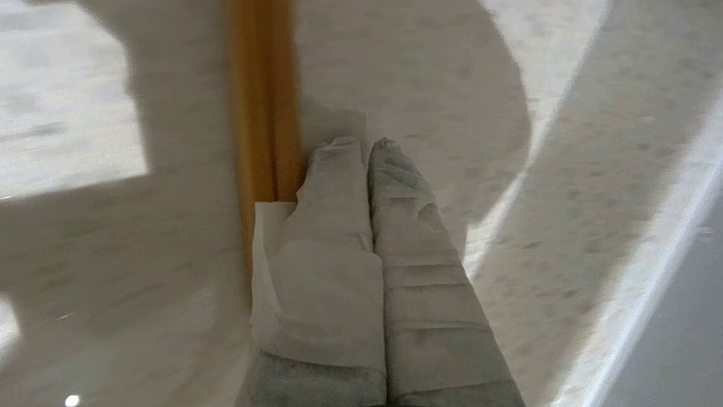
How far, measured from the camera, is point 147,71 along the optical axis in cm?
9.6

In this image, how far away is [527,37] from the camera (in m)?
0.15

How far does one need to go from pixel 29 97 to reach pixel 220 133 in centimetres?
3.7

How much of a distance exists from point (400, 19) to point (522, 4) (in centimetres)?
4.0

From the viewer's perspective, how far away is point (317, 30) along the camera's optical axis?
112 mm

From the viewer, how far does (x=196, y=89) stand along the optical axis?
0.10 m

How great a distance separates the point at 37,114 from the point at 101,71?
14 mm

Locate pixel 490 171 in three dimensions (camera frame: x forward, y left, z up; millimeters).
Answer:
(156, -37, 10)

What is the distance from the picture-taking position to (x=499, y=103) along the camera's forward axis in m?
0.15

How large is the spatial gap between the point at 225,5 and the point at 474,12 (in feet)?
0.22

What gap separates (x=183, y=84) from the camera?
0.330ft

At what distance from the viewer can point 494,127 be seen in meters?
0.15

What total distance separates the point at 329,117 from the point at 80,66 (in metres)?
0.05

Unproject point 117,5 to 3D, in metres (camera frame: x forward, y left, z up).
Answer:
(0.089, 0.045, 0.036)

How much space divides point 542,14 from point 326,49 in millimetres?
68

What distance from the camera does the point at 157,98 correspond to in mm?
99

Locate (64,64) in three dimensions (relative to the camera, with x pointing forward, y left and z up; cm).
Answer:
(8.8, 5.4, 2.5)

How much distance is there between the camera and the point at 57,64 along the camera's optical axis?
0.286ft
